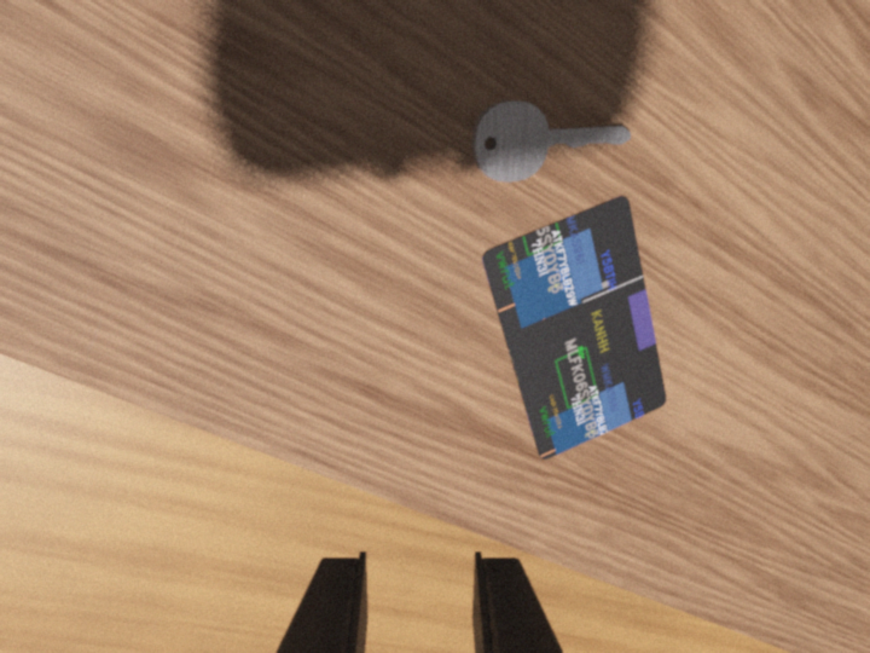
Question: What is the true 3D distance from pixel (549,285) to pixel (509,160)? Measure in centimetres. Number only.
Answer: 5

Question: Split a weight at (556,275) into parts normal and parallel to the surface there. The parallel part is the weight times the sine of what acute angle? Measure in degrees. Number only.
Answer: 0

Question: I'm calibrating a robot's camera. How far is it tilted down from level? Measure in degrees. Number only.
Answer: 63

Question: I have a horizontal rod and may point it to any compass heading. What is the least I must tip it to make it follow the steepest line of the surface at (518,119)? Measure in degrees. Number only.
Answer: 0

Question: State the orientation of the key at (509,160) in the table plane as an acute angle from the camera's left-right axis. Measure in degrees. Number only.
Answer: 0

